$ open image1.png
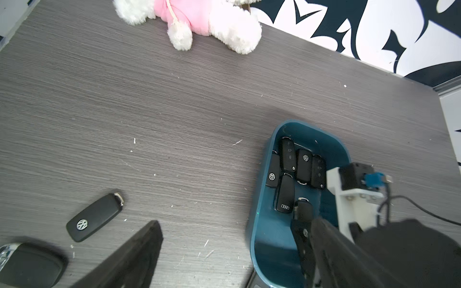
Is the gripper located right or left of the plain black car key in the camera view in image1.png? right
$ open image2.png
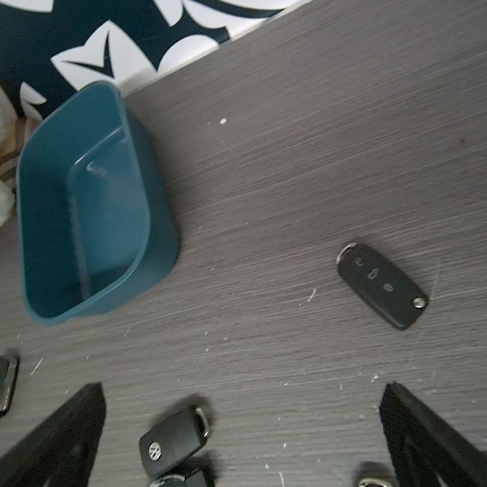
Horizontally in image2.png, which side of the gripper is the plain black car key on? left
